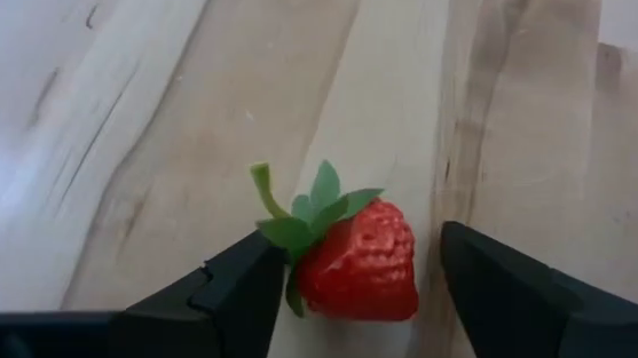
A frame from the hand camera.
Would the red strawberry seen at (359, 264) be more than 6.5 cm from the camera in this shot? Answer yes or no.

Yes.

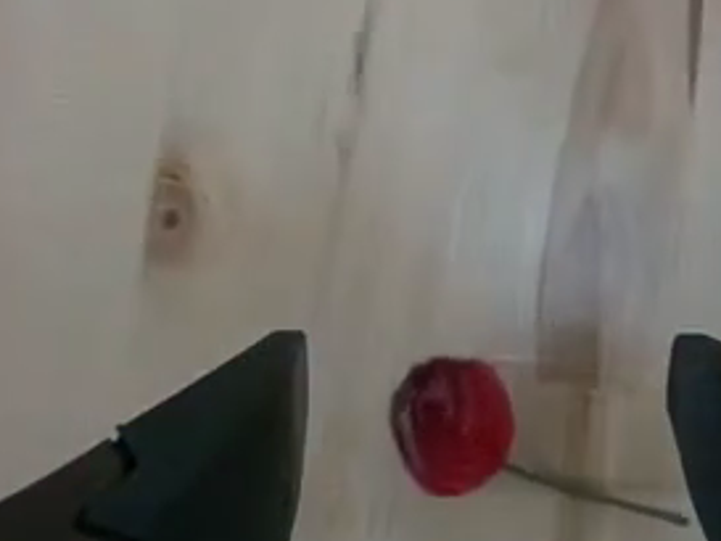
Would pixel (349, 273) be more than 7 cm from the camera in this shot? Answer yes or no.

Yes.

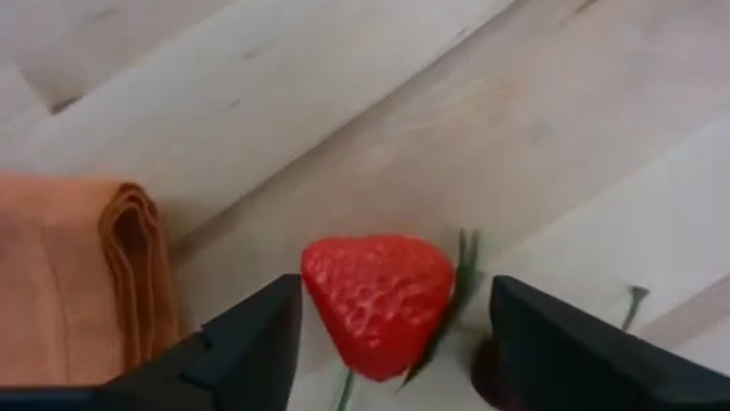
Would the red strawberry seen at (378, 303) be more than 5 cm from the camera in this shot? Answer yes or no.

Yes.

